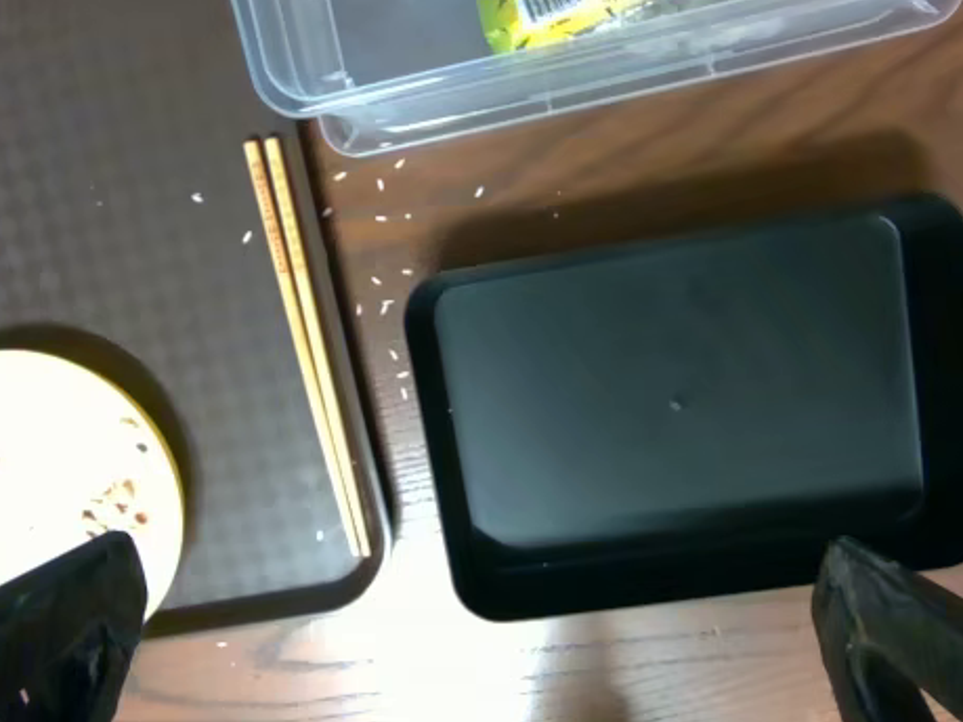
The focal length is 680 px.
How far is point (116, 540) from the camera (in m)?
0.09
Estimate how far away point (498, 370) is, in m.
0.38
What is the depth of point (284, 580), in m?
0.41
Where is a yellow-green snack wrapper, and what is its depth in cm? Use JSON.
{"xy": [571, 3], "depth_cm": 31.1}
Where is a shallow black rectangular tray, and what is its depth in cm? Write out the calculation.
Pixel: (687, 410)
Edges: (680, 237), (737, 591)
Size in pixels = sqrt((737 - 680)**2 + (591 - 237)**2) = 359 px
Real size ~ 19.1 cm
Depth = focal length * real size / size in pixels = 680 * 19.1 / 359 = 36.2 cm
